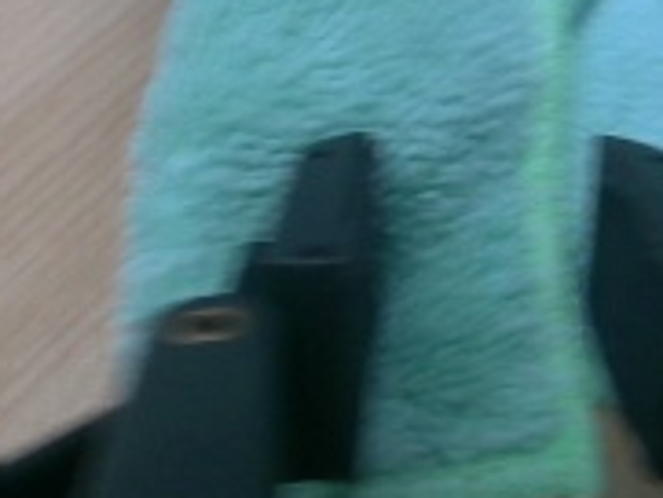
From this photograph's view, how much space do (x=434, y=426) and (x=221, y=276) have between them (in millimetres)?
33

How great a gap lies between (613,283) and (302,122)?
0.05 metres

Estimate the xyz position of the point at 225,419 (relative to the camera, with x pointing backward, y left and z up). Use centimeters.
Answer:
(-6.5, 0.8, -1.3)

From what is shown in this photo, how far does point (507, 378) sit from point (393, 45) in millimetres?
51

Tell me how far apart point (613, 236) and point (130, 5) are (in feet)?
0.31

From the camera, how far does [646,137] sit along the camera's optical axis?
0.340 ft

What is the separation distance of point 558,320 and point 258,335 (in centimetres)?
4.0

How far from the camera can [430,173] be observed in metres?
0.10

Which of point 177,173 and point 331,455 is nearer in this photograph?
point 331,455

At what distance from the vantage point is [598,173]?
0.304 ft

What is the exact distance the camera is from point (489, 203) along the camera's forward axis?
102 millimetres

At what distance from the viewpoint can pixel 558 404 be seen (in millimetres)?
93

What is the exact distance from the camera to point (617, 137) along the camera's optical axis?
0.316 ft

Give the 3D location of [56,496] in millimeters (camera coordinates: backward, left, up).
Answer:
(-73, 23, -21)

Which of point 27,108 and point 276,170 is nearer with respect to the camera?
point 276,170

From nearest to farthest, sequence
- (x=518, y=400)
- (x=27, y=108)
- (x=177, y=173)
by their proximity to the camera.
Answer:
(x=518, y=400) < (x=177, y=173) < (x=27, y=108)

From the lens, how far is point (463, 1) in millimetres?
116

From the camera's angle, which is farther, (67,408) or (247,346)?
(67,408)

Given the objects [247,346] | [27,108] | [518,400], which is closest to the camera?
[247,346]

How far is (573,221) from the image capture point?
100mm

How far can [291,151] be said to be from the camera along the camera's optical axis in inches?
4.28

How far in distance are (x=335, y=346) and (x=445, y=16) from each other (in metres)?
0.06

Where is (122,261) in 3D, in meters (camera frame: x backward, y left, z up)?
(-0.122, 0.030, -0.002)
